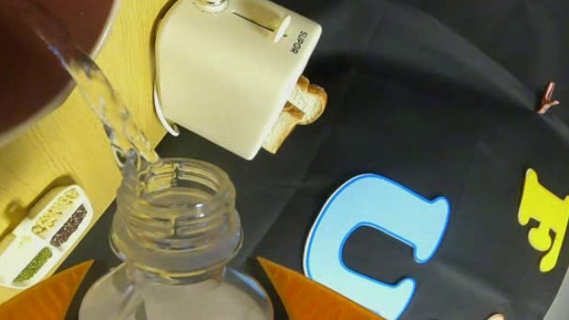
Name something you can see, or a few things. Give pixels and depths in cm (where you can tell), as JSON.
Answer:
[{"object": "small white tray", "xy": [41, 236], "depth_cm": 30.8}, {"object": "thin clear stream", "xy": [84, 82]}, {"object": "cream toaster", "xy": [234, 65], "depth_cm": 34.3}]

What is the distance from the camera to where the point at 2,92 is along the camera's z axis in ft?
0.244

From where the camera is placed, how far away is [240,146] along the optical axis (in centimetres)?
46.9

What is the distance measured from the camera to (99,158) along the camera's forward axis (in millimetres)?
403

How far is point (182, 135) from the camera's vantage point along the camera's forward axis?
0.641 metres

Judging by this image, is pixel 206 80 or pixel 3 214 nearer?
pixel 3 214

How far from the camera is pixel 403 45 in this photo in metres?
0.944

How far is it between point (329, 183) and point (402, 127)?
253 mm

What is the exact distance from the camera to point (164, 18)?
13.04 inches

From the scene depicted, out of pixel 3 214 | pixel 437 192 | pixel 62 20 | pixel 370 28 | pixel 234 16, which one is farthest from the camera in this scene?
pixel 370 28

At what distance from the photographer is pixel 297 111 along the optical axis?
42.0 cm

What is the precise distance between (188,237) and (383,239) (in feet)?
2.210

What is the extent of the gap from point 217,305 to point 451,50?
3.485 ft

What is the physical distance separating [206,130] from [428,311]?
650 mm

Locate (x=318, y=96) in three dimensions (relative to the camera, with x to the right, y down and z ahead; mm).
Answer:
(45, -90, 459)

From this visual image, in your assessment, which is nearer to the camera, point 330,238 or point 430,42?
point 330,238

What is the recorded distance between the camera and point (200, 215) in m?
0.090

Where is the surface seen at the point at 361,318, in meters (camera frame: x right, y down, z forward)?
(0.028, 0.057, 0.104)
